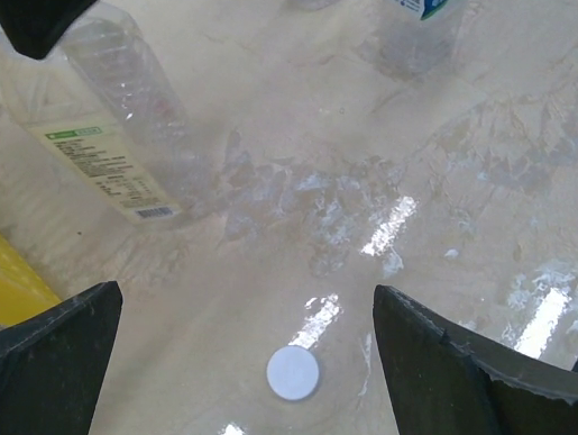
Let me check the distance from the spot at pixel (108, 228) to the spot at pixel (110, 100). (Unit: centimeters) Just the number.
18.5
I need to know if the spot at pixel (422, 36) is closer than 50cm to the camera. (yes/no)
Yes
depth of the spot at pixel (108, 228) relative to the spot at pixel (464, 273), how much more
(Unit: centimeters) Just the number.
5.4
Not the pixel distance, the real one: how far is the spot at pixel (464, 273) from the spot at pixel (375, 163) (centimeters)? Just the number.
12.0
Give the depth of the spot at pixel (110, 100) relative to the camera. (Unit: centimeters) Just the number.
24.7
Which object, the spot at pixel (491, 309) or the spot at pixel (375, 163), has more distance to the camera?
spot at pixel (375, 163)
Depth estimate for the spot at pixel (231, 366), please. (Unit: centimeters) Just the number.
33.7
